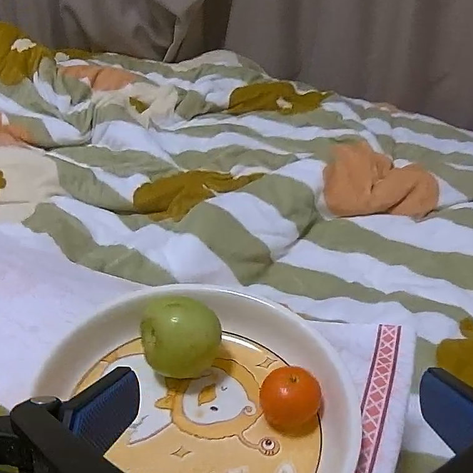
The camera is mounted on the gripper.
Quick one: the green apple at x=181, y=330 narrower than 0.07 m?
Yes.
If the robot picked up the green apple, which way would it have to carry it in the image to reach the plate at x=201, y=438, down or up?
down
